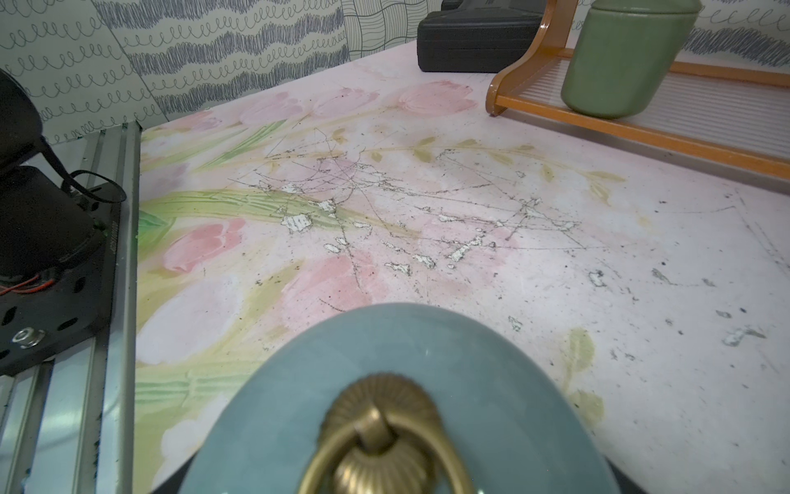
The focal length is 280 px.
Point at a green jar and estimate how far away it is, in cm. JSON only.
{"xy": [635, 33], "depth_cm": 21.4}
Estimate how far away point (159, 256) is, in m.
0.232
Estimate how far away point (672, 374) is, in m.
0.138
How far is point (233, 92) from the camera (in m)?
0.494
